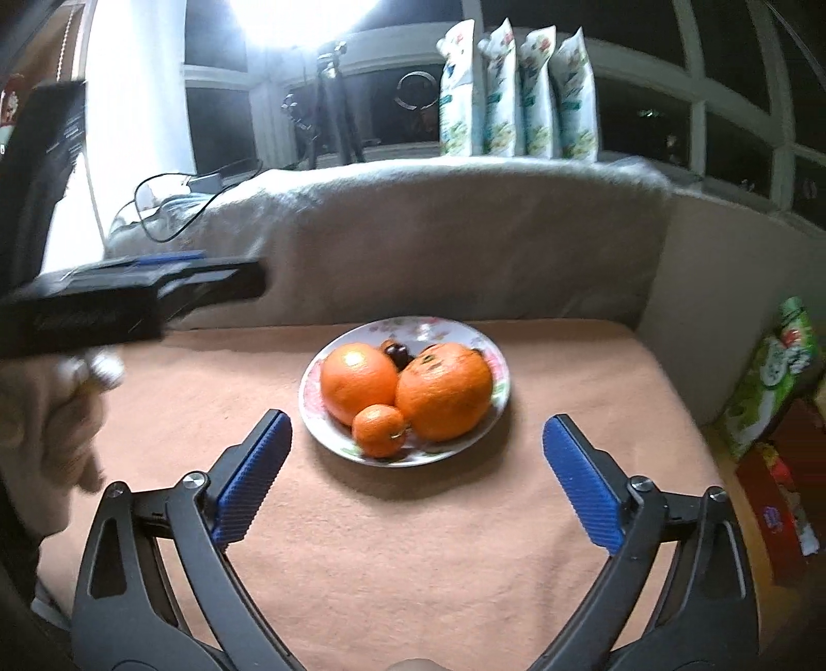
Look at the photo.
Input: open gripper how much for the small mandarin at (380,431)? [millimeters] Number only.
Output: 36
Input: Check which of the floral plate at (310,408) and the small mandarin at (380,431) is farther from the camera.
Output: floral plate
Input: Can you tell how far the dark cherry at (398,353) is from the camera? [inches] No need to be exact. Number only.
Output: 11
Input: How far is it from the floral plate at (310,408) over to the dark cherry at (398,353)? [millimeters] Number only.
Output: 90
